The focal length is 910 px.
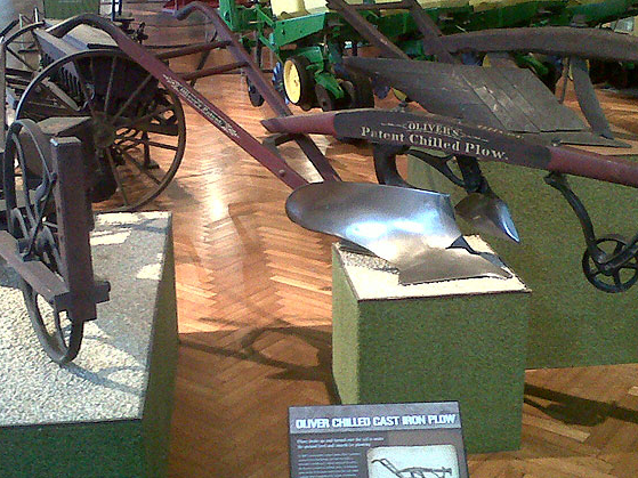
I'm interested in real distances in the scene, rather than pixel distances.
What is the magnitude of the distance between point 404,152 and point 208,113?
95 cm

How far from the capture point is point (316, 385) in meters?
2.78

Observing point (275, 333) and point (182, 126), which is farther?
point (182, 126)

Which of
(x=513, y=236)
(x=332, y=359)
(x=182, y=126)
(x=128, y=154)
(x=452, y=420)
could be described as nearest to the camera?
(x=452, y=420)

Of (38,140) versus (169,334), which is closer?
(38,140)

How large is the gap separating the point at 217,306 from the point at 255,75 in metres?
0.86

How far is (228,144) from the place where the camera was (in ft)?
19.0

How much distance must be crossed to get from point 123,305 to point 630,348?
5.31 ft

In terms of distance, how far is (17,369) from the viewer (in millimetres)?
2019

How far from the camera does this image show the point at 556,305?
2852mm

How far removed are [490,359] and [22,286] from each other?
47.2 inches

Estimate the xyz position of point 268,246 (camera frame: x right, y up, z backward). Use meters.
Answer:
(-0.22, -0.03, -3.98)

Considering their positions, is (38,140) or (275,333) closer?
(38,140)

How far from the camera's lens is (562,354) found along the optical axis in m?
2.89

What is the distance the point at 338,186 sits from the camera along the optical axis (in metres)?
2.58

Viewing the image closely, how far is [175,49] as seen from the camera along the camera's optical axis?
3.57 metres

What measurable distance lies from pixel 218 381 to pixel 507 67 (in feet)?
4.19

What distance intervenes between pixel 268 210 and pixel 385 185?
202 cm

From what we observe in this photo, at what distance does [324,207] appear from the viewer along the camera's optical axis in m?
2.53

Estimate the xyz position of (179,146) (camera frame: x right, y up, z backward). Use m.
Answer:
(-0.65, 0.43, -4.26)

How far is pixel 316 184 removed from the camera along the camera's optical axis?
2675 millimetres

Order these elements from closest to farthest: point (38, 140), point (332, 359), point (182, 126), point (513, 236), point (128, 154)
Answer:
1. point (38, 140)
2. point (513, 236)
3. point (332, 359)
4. point (182, 126)
5. point (128, 154)

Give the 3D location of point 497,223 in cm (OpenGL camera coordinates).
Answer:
(47, 4, -238)
